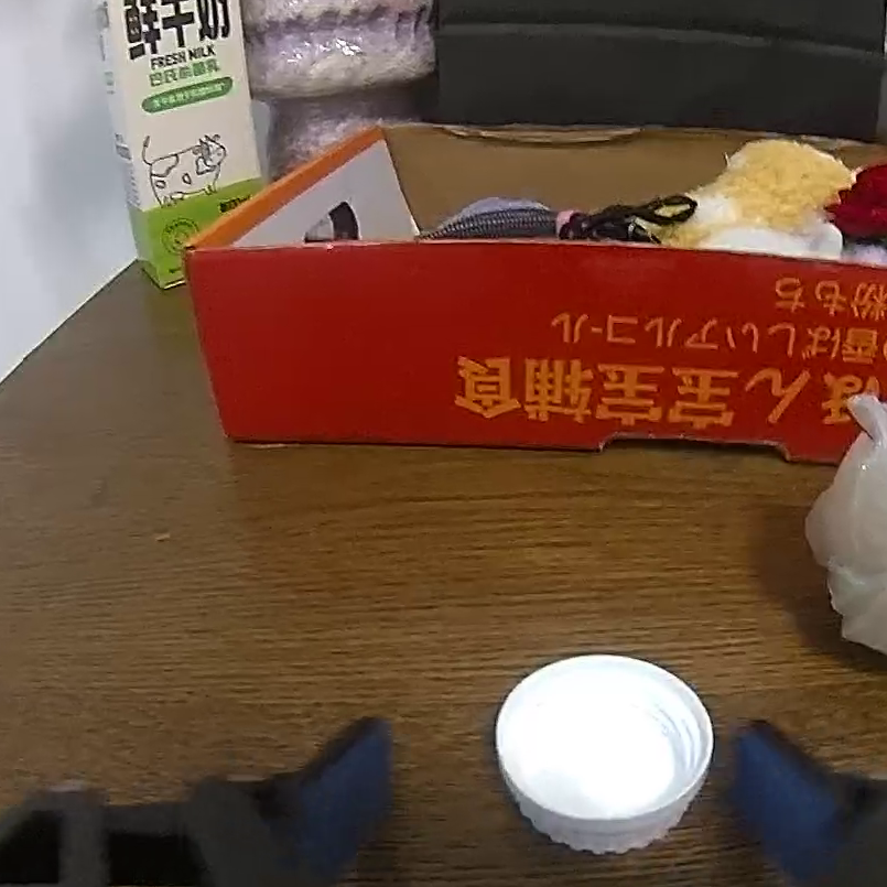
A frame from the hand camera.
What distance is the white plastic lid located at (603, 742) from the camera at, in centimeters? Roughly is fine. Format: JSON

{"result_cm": 15}

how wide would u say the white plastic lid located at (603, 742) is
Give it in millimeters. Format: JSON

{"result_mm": 40}

